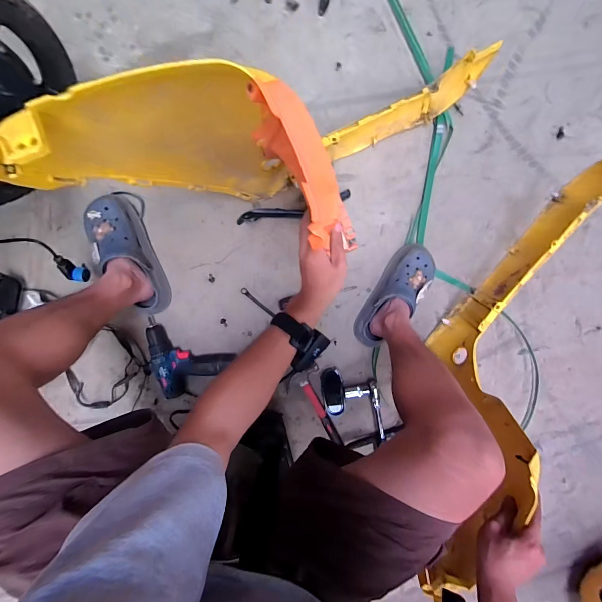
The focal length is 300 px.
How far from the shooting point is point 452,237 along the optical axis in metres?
0.802

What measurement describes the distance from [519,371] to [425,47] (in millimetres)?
874

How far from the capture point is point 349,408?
811 millimetres

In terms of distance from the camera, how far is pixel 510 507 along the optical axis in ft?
1.583

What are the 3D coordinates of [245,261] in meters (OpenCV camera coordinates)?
(-0.136, -0.098, 0.749)

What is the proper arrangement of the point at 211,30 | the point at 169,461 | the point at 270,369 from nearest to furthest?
the point at 169,461 < the point at 270,369 < the point at 211,30

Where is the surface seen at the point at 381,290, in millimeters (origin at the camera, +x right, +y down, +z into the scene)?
(199, -25, 748)

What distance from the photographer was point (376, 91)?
737 millimetres

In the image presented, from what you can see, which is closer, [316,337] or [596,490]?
[316,337]

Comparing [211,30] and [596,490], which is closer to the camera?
[211,30]

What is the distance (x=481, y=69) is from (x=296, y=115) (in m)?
0.579

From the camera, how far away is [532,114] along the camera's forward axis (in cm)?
77.4

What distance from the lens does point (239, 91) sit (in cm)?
40.6

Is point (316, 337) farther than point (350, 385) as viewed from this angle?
No

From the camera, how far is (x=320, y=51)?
716 mm

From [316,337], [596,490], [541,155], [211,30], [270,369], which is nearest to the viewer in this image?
[270,369]

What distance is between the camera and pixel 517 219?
0.795 m

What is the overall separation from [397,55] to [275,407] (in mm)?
917

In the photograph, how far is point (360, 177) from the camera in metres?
0.754

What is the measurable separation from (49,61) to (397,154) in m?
0.721

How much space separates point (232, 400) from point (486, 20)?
3.397 feet

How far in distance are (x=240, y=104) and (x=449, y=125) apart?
0.567 metres

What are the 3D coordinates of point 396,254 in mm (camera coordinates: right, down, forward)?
(236, -114, 747)
